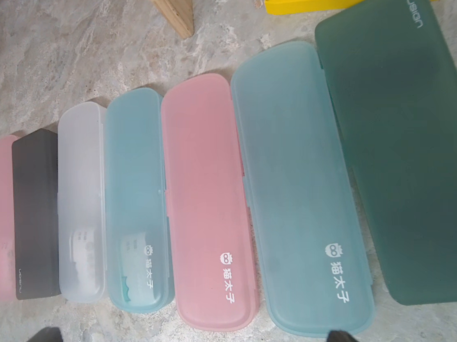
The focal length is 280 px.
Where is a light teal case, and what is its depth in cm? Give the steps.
Pixel: (317, 281)
Edge pixels: (248, 201), (348, 182)
Apparent size = √((348 − 248)² + (201 − 182)²) = 102 px
True size ≈ 7.7 cm
Depth = focal length × true size / apparent size = 280 × 7.7 / 102 = 21.1 cm
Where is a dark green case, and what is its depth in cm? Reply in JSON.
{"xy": [451, 248], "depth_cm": 16.9}
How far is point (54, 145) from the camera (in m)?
0.37
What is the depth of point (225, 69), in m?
0.28
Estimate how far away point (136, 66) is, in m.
0.33
